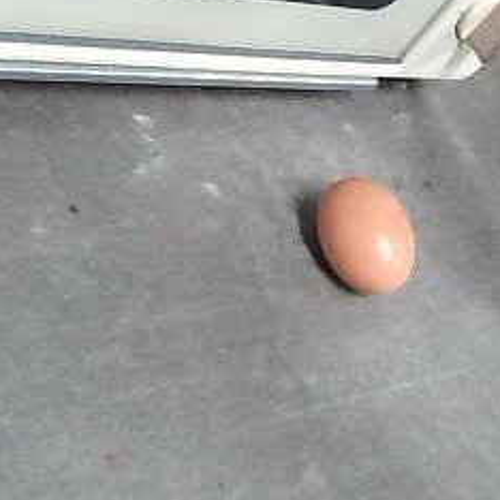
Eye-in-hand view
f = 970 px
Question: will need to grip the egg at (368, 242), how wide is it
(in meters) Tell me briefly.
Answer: It measures about 0.047 metres.

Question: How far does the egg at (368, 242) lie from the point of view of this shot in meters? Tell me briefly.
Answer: About 0.454 metres from the camera.

